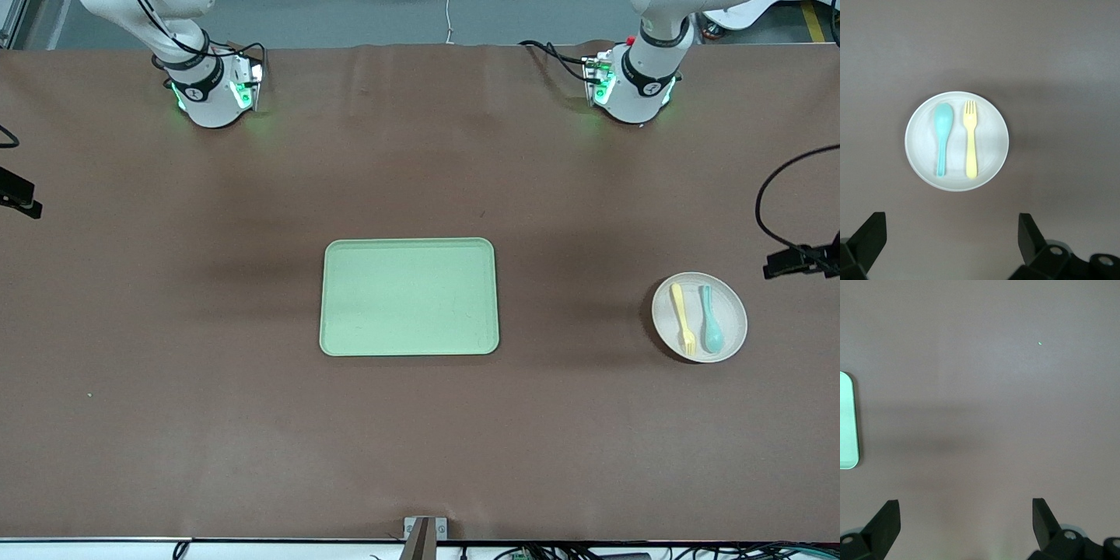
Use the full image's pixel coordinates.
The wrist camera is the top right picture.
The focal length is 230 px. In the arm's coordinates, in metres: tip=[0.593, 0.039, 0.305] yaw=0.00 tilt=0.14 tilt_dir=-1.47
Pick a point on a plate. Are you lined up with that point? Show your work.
Plate: pixel (989, 137)
Spot straight below the gripper: (959, 139)
Gap right in the picture ~ 0.061 m
Gap up in the picture ~ 0.003 m
Picture right, in the arm's axes = (cos(yaw), sin(yaw)) = (cos(0.00), sin(0.00)) = (1.000, 0.000)
Picture up, in the arm's axes = (-sin(yaw), cos(yaw)) = (0.000, 1.000)
Move = gap right * picture right + gap up * picture up = 0.061 * (1.000, 0.000) + 0.003 * (0.000, 1.000) = (0.061, 0.003) m
Goal = tip + move = (0.593, 0.039) + (0.061, 0.003) = (0.654, 0.042) m
Distance to move = sqrt(0.061**2 + 0.003**2) = 0.061 m
Lined up (within 0.02 m)? 0.061 >= 0.02, so no
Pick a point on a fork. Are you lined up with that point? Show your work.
Fork: pixel (969, 138)
Spot straight below the gripper: (959, 139)
Gap right in the picture ~ 0.021 m
Gap up in the picture ~ 0.003 m
Picture right, in the arm's axes = (cos(yaw), sin(yaw)) = (cos(0.00), sin(0.00)) = (1.000, 0.000)
Picture up, in the arm's axes = (-sin(yaw), cos(yaw)) = (0.000, 1.000)
Move = gap right * picture right + gap up * picture up = 0.021 * (1.000, 0.000) + 0.003 * (0.000, 1.000) = (0.021, 0.003) m
Goal = tip + move = (0.593, 0.039) + (0.021, 0.003) = (0.614, 0.042) m
Distance to move = sqrt(0.021**2 + 0.003**2) = 0.021 m
Lined up (within 0.02 m)? 0.021 >= 0.02, so no
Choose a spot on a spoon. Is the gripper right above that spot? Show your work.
Spoon: pixel (942, 135)
Spot straight below the gripper: (959, 139)
Gap right in the picture ~ -0.031 m
Gap up in the picture ~ 0.014 m
Picture right, in the arm's axes = (cos(yaw), sin(yaw)) = (cos(0.00), sin(0.00)) = (1.000, 0.000)
Picture up, in the arm's axes = (-sin(yaw), cos(yaw)) = (0.000, 1.000)
Move = gap right * picture right + gap up * picture up = -0.031 * (1.000, 0.000) + 0.014 * (0.000, 1.000) = (-0.031, 0.014) m
Goal = tip + move = (0.593, 0.039) + (-0.031, 0.014) = (0.562, 0.053) m
Distance to move = sqrt((-0.031)**2 + 0.014**2) = 0.034 m
Lined up (within 0.02 m)? 0.034 >= 0.02, so no
